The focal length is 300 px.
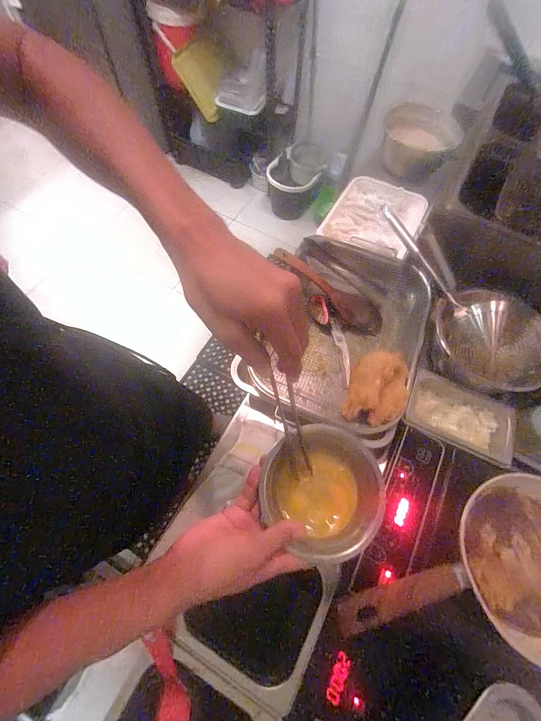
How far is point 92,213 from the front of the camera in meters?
0.338

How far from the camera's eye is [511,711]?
1.043 feet

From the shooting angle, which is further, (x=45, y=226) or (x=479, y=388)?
(x=479, y=388)

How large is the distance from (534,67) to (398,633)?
191.6 cm

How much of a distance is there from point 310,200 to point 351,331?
1.567 m

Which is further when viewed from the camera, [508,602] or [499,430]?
[499,430]

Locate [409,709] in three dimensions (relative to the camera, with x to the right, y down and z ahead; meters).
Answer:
(0.152, 0.382, 0.332)

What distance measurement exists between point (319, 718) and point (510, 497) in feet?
1.200

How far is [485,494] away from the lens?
0.435 meters

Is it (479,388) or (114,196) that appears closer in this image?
(114,196)

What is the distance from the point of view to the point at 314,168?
184.5 cm

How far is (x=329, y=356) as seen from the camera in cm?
60.2

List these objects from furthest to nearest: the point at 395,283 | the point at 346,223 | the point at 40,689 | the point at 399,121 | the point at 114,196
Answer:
the point at 399,121 → the point at 346,223 → the point at 395,283 → the point at 114,196 → the point at 40,689

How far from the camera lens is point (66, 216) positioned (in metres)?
0.341

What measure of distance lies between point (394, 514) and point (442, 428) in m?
0.169

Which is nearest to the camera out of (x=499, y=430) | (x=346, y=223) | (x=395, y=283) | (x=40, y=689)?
(x=40, y=689)

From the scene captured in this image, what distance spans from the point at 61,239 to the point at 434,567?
0.615 metres

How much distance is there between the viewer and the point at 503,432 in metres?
0.493

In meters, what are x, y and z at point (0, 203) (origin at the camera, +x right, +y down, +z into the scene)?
(-0.286, -0.166, 0.322)

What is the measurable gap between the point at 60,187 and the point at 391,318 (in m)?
0.580

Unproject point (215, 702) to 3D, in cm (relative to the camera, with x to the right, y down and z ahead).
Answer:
(-6.2, 38.7, 34.3)

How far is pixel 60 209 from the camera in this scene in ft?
1.101

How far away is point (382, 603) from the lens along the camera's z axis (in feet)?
1.273
